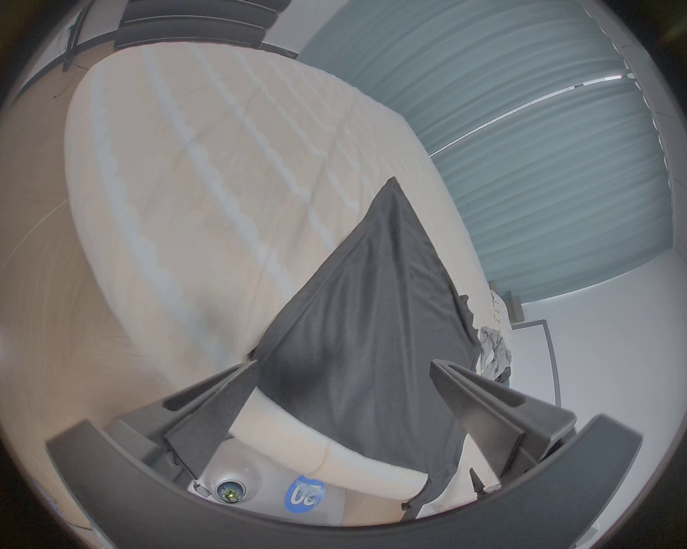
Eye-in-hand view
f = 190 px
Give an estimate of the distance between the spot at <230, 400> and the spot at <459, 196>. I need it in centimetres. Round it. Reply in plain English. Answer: Around 174 cm.
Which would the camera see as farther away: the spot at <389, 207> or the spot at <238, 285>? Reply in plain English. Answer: The spot at <389, 207> is deeper.
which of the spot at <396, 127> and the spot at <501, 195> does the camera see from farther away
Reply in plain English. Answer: The spot at <501, 195>, by depth.
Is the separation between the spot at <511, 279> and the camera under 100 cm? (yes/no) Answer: No
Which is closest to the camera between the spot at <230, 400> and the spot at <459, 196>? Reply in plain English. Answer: The nearer one is the spot at <230, 400>.
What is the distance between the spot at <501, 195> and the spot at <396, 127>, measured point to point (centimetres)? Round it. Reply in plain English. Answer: Straight line: 111 cm.
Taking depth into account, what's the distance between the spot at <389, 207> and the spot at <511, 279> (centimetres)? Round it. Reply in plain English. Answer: Around 192 cm.
